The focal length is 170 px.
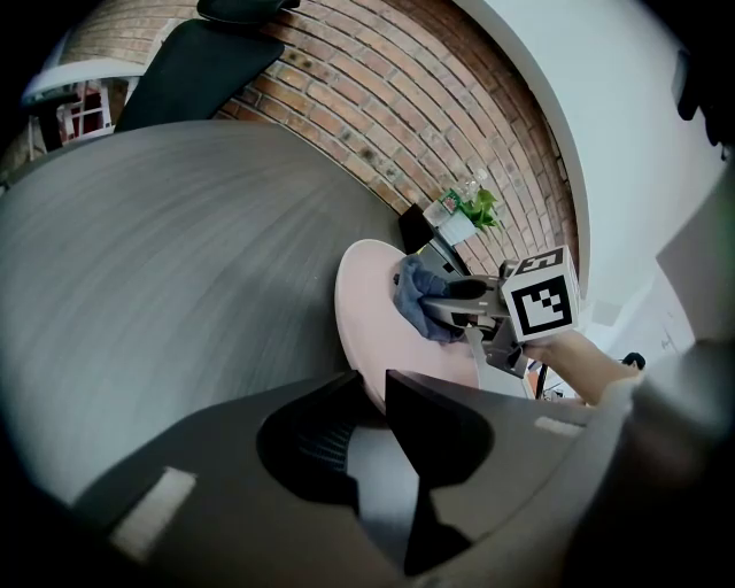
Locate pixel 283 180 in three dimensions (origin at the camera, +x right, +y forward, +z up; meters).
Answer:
(-0.131, 0.227, 0.167)

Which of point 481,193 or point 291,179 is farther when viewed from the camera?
point 481,193

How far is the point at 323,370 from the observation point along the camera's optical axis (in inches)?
4.74

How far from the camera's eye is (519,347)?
16.1 cm

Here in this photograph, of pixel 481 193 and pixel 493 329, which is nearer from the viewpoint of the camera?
pixel 493 329

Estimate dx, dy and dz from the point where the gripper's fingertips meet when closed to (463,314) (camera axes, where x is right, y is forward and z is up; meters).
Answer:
(0.109, 0.085, 0.022)

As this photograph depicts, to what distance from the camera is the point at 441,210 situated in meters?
0.480

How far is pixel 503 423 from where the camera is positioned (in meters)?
0.036

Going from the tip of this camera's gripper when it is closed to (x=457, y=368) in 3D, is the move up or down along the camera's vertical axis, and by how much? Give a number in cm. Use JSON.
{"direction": "down", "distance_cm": 5.2}

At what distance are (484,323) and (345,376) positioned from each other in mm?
176

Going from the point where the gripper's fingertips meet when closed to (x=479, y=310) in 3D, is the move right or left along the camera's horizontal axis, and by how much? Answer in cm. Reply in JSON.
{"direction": "right", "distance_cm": 11.9}

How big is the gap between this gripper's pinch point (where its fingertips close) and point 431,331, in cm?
15.0

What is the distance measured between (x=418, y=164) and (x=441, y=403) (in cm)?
65.1

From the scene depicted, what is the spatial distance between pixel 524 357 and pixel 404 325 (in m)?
0.166

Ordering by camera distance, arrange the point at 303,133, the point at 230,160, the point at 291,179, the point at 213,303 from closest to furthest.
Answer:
1. the point at 213,303
2. the point at 230,160
3. the point at 291,179
4. the point at 303,133

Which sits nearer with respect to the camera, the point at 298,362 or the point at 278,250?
the point at 298,362

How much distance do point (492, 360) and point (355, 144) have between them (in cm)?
65.1

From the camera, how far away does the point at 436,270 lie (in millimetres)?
416

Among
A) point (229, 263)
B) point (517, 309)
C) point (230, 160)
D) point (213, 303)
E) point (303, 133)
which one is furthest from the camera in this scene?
point (303, 133)

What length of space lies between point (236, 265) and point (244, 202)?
0.089 m

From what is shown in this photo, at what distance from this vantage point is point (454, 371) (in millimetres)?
197

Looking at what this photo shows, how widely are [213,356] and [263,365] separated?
0.102 ft

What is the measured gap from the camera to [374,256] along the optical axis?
20.7cm

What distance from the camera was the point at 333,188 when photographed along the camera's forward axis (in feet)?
1.120

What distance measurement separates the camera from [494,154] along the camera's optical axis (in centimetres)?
43.3

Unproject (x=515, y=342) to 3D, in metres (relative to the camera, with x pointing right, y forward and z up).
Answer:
(0.161, 0.151, -0.059)

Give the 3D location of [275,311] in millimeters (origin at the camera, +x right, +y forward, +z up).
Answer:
(-69, 120, -17)
